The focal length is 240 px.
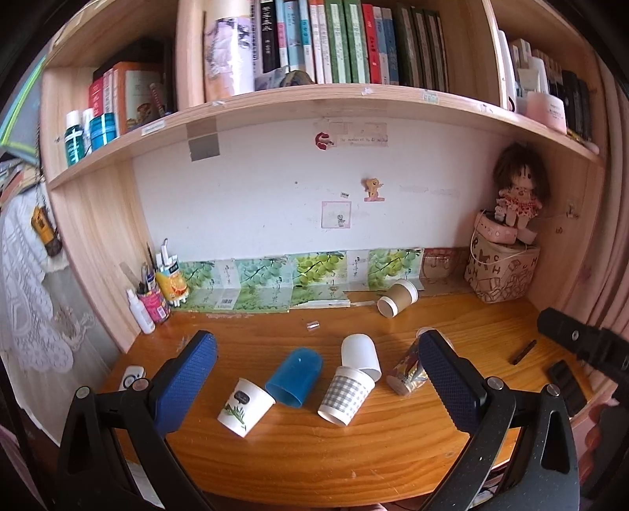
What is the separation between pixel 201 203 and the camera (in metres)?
0.558

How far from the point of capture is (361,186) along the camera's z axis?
53.6 cm

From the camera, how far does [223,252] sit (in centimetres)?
62.7

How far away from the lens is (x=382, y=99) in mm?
204

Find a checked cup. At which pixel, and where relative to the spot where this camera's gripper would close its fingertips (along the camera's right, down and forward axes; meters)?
(346, 395), offset (0.047, 0.163, 0.189)

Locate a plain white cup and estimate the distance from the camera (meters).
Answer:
(360, 354), 0.390 meters

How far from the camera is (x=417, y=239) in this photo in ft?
1.971

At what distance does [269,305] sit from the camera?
0.608m

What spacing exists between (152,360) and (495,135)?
1.026 m

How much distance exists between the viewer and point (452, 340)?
0.448 metres

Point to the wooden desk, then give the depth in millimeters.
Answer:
[315, 456], 277 millimeters

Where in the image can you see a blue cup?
(295, 377)

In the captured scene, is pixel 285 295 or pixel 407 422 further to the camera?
pixel 285 295

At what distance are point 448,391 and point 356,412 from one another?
30.7 centimetres

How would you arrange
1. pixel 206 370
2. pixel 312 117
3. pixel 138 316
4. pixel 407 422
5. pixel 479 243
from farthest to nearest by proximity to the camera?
1. pixel 479 243
2. pixel 138 316
3. pixel 312 117
4. pixel 407 422
5. pixel 206 370

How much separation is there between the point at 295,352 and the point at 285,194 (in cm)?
35.2

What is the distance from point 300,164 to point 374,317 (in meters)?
0.392

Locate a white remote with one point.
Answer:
(132, 375)

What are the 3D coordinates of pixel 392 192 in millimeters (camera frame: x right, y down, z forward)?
(183, -167, 540)

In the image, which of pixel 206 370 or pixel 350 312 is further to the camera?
pixel 350 312

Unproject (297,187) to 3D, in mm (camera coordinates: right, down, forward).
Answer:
(-41, -173, 541)

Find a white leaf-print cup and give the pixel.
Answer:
(246,407)

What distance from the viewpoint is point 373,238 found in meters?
0.603
